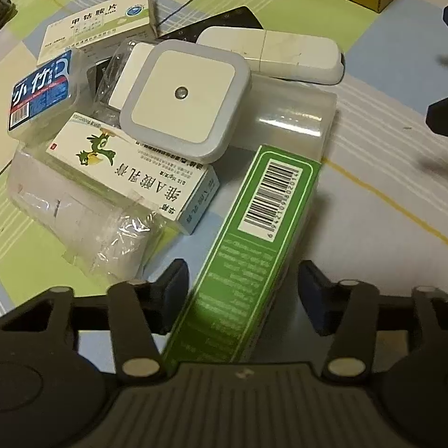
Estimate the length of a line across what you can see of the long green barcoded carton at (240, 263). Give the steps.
Real size ≈ 3.1 cm
Edges: (210, 250), (279, 281)
Apparent size = √((279 − 210)² + (281 − 250)²) = 76 px
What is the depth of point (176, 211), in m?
0.19
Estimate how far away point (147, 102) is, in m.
0.19
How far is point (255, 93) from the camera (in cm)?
21.3
